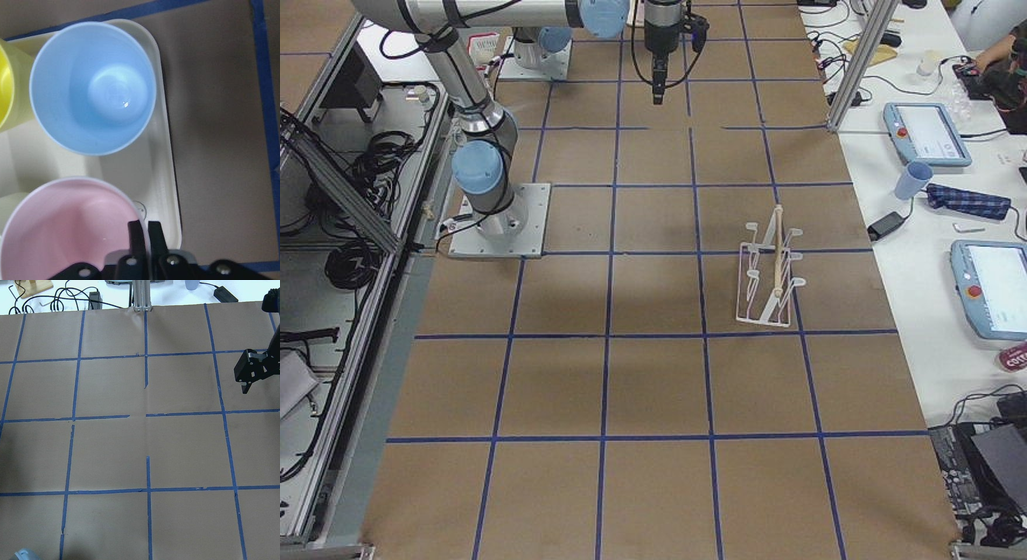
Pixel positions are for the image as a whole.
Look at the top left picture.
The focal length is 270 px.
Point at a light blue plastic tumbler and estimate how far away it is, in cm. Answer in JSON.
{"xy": [93, 88], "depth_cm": 23.5}
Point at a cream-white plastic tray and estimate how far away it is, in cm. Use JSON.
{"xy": [168, 174], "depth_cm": 23.8}
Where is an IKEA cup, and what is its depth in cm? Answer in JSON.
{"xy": [70, 239], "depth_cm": 20.7}
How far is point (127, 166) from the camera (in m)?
0.245
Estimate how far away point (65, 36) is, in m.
0.162
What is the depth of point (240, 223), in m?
0.239
